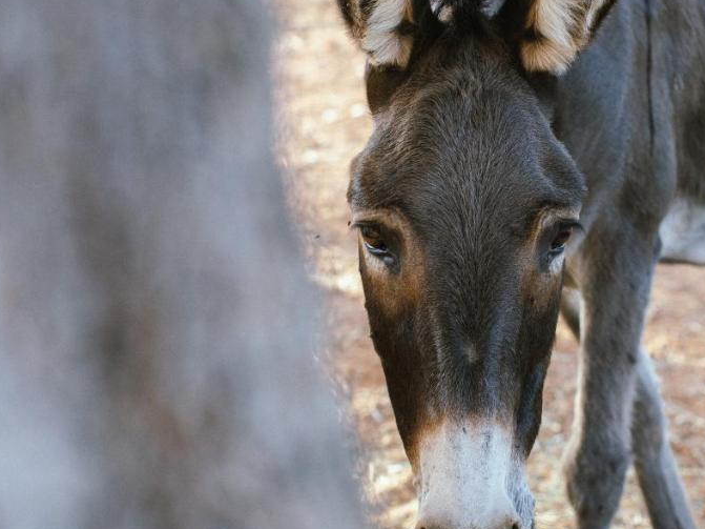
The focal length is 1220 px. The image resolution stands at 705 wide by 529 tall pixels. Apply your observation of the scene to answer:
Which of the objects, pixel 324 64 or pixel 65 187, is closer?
pixel 65 187

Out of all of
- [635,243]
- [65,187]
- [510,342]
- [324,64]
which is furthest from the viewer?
[324,64]

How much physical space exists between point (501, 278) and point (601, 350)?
0.78 m

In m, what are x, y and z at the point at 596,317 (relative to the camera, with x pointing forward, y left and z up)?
(2.83, -0.57, -0.12)

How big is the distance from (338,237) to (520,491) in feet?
12.3

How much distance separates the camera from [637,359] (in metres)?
2.88

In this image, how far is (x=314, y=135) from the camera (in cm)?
709

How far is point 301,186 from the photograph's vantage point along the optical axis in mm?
1228

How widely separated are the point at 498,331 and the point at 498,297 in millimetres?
61

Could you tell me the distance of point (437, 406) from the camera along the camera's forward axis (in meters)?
2.10

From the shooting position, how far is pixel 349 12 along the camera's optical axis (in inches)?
93.6

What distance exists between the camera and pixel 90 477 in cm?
90

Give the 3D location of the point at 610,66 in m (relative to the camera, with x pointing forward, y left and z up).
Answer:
(2.66, -0.57, 0.43)

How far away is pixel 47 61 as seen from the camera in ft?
2.89

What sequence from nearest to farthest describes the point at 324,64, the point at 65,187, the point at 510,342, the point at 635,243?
the point at 65,187 → the point at 510,342 → the point at 635,243 → the point at 324,64

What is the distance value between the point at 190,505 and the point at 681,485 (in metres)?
2.78

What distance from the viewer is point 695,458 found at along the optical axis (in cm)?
433

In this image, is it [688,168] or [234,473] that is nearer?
[234,473]

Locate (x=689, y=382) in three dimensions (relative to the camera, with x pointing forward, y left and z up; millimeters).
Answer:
(4837, -1357, -475)

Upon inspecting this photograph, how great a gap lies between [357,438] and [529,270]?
79 cm

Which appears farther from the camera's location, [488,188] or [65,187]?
[488,188]

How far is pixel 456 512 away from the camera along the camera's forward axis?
1984mm

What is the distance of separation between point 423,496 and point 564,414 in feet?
8.39
